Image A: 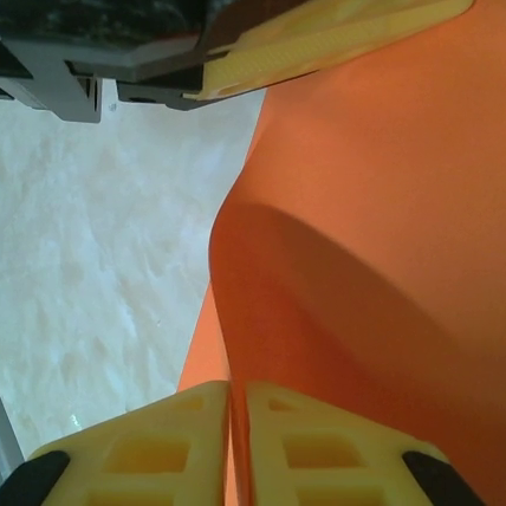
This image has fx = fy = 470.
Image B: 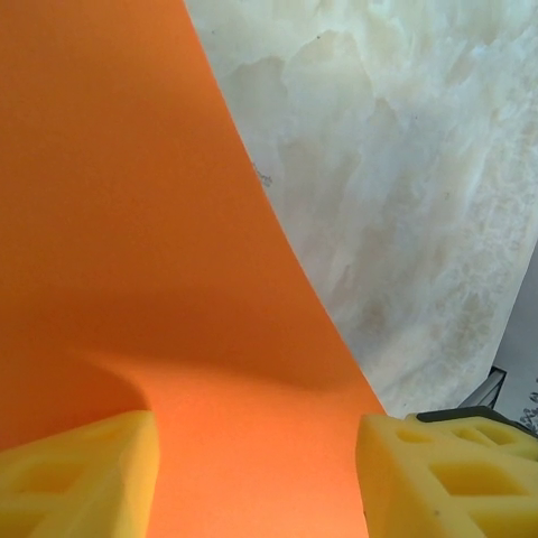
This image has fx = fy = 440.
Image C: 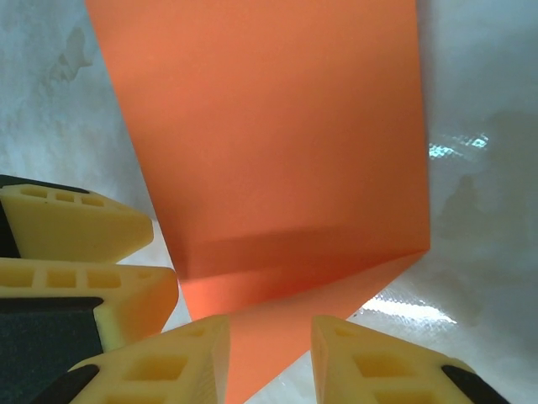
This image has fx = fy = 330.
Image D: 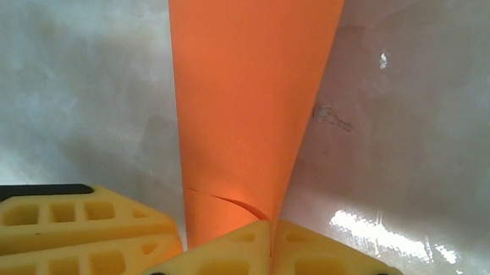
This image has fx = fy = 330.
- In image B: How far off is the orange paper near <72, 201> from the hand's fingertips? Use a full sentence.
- Distance from the claw tips to the orange paper near <72, 201> is estimated at 6.0 cm.
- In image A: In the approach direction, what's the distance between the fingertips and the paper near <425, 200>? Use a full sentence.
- The forward offset of the paper near <425, 200> from the gripper's fingertips along the tool axis is 2.1 cm.
